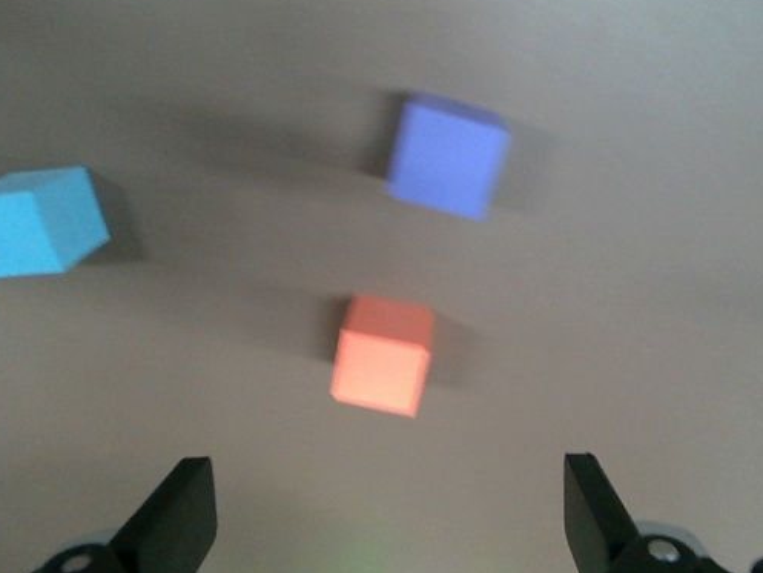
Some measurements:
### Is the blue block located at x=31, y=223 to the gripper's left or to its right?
left

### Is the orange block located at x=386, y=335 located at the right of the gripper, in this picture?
nope

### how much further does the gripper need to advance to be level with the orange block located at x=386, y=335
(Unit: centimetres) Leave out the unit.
26.6

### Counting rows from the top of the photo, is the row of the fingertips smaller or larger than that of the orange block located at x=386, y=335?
larger

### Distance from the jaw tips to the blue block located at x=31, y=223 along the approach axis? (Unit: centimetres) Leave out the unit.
24.5

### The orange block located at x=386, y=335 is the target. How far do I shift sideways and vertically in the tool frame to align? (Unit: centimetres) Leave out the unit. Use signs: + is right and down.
[-1.8, 3.3]

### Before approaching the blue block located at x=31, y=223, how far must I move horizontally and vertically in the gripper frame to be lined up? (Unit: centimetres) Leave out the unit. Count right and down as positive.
[-25.6, -5.0]

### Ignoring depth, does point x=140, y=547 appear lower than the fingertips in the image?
yep

